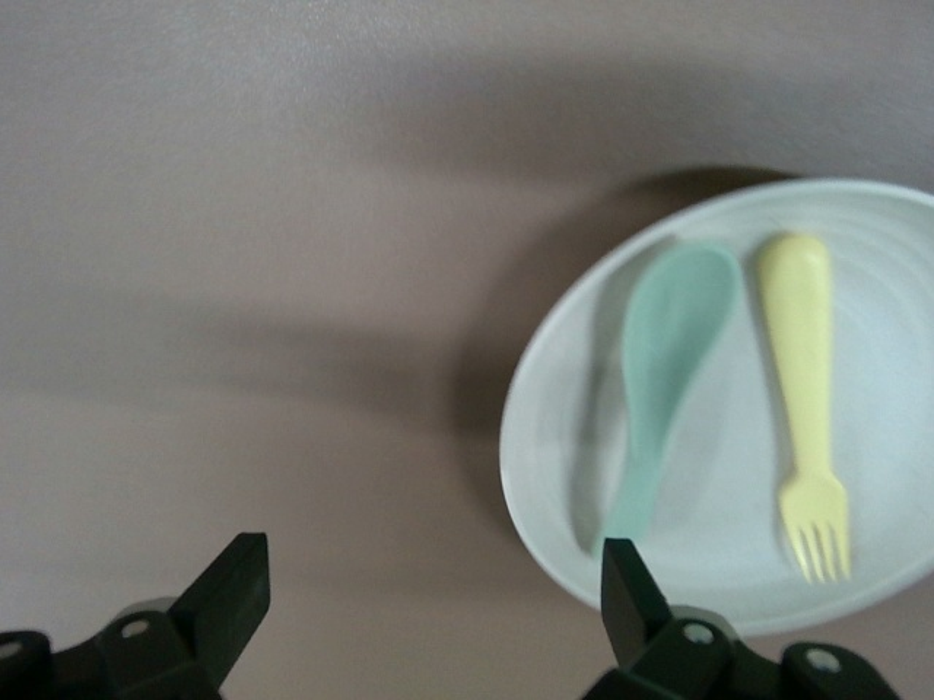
Question: Suppose a grasp at the current spot misses the fork located at column 793, row 261. Seen from the camera, which side of the empty grasp is the fork located at column 793, row 261 on, right or left?
A: left
B: right
Answer: B

Question: Would the plate located at column 715, row 547 be on the right or left hand side of a person looking over the camera's shoulder?
A: left
B: right
Answer: B

